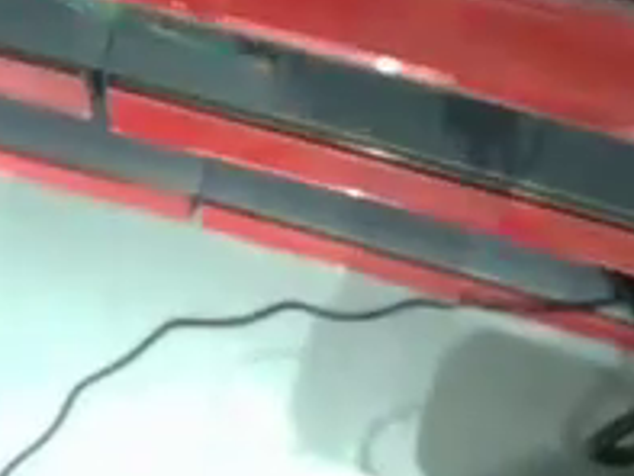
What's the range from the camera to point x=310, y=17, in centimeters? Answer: Around 27.3 cm
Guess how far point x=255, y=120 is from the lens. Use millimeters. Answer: Around 649 mm
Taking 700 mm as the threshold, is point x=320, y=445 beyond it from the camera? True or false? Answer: True
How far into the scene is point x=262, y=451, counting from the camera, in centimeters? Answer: Around 120.7 cm
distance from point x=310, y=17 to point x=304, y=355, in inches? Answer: Around 37.3 in
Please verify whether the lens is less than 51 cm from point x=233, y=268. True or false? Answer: False
